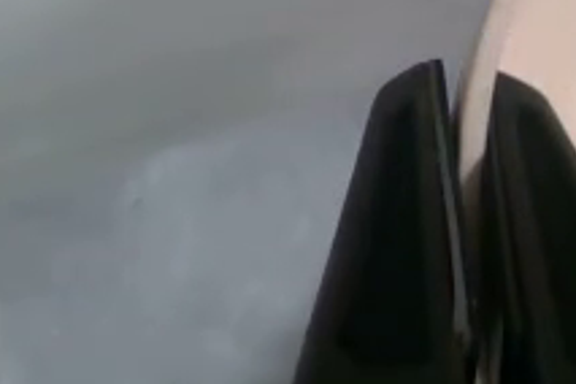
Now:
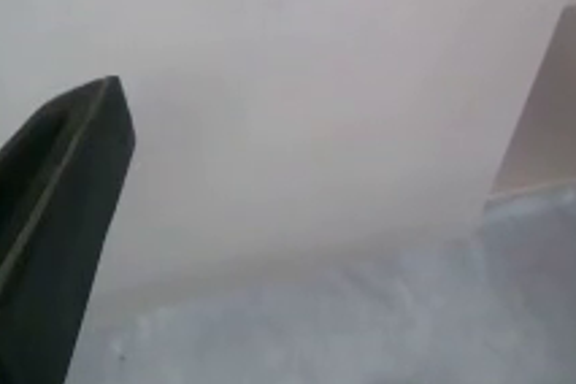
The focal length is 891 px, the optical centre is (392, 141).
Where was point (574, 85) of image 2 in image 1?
out of view
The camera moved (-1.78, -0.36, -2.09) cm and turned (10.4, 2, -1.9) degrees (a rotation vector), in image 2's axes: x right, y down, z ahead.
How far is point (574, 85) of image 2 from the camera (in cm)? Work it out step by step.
Match in image 1: out of view, so can't triangulate
Estimated depth ≈ 66.0 cm
